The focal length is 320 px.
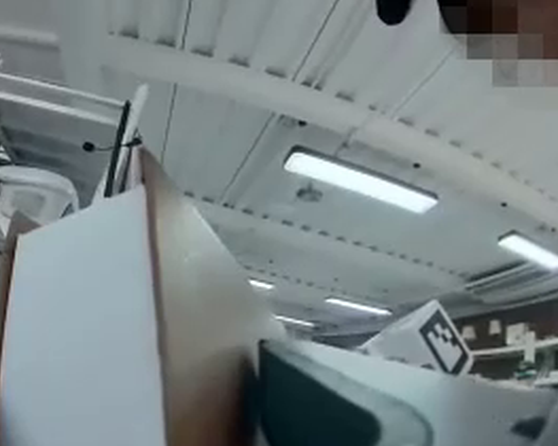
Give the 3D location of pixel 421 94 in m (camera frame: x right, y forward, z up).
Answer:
(0.936, 2.049, 0.765)

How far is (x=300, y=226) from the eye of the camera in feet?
12.936

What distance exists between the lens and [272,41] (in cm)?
173.8

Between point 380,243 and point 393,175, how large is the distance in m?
1.488

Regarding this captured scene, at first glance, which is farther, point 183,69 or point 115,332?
point 183,69

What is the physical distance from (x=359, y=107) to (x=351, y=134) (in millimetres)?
213

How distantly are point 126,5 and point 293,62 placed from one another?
105.7 centimetres

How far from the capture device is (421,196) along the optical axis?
2420 mm

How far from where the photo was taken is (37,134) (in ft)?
3.081

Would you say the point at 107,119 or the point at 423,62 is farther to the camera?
the point at 423,62

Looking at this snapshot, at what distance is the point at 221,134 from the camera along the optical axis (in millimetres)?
2537

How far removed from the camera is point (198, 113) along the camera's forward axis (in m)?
2.313

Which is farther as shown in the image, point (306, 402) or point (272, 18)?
point (272, 18)

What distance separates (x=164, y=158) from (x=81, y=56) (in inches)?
58.10

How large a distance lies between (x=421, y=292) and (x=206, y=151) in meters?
4.372

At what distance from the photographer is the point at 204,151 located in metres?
2.762

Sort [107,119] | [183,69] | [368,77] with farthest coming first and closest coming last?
[368,77], [183,69], [107,119]

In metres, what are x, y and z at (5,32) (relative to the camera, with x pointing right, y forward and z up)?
(-4.765, 3.796, 3.632)

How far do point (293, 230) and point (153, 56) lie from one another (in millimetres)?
2676

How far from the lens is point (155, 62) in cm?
167.8

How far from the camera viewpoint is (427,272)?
187.62 inches

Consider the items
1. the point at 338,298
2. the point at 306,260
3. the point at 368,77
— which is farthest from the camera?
the point at 338,298

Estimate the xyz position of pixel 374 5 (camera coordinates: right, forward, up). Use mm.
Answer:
(563, 1522, 1056)
